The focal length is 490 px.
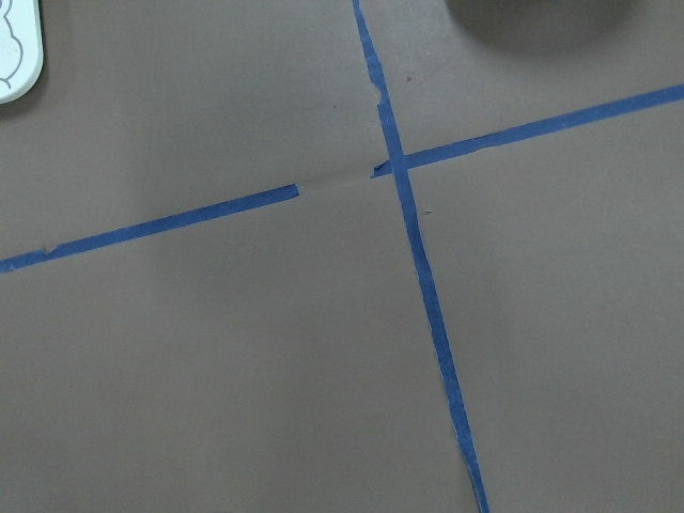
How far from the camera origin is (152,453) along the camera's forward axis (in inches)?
13.46

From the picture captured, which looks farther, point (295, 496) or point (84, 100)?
point (84, 100)

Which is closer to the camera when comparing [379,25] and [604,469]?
[604,469]

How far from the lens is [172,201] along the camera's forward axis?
35.7 cm

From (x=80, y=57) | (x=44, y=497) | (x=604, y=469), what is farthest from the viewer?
(x=80, y=57)

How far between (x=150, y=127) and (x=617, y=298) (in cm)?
34.4

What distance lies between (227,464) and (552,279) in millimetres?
250

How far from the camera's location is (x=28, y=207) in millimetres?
370

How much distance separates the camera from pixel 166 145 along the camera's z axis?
1.188ft

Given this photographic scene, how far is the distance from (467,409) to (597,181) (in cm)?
17.3

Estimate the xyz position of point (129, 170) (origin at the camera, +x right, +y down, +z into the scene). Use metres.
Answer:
(-0.157, -0.062, 0.363)

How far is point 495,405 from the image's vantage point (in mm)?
320

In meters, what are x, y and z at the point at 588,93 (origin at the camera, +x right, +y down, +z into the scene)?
(0.164, -0.108, 0.331)

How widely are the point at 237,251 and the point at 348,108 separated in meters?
0.128

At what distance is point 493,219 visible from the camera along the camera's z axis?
1.085 ft

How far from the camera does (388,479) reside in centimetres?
32.3

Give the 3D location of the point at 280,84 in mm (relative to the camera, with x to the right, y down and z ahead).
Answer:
(-45, -123, 357)

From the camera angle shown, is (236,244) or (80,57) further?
(80,57)

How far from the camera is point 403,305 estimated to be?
0.332m

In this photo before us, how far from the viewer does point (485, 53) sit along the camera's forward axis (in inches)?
13.46

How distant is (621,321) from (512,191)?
0.108 metres

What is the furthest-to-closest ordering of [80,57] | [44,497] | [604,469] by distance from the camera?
[80,57], [44,497], [604,469]

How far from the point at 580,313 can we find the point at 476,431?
10.2 cm
